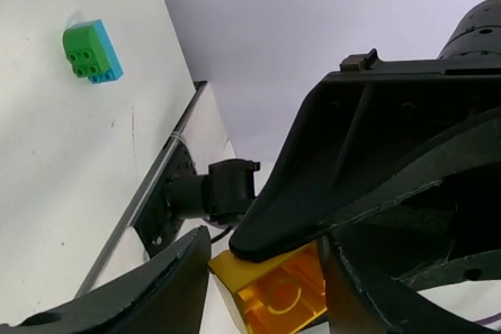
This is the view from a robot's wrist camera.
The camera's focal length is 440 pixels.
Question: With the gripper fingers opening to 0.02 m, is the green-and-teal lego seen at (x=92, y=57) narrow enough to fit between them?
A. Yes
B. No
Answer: B

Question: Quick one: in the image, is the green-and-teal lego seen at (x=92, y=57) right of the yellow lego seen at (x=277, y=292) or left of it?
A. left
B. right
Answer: A

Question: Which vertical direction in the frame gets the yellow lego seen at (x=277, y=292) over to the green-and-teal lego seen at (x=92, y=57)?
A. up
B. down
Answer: A

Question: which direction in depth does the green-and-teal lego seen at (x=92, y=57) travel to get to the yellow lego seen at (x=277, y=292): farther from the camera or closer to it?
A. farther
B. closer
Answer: B

